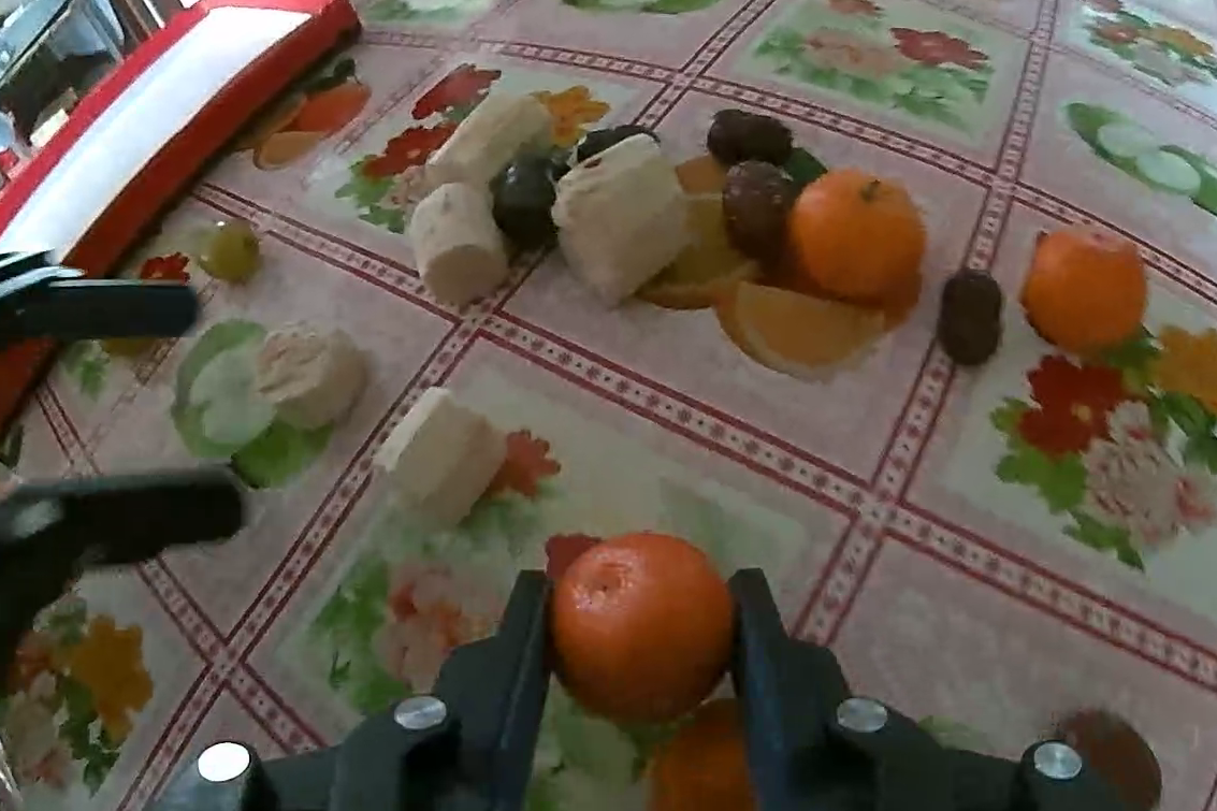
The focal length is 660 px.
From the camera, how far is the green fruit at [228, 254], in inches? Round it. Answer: ~8 inches
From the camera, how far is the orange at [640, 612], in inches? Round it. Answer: ~4 inches
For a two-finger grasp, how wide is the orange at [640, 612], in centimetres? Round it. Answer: ~3 centimetres
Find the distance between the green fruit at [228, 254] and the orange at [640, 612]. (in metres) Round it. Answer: ~0.20 metres
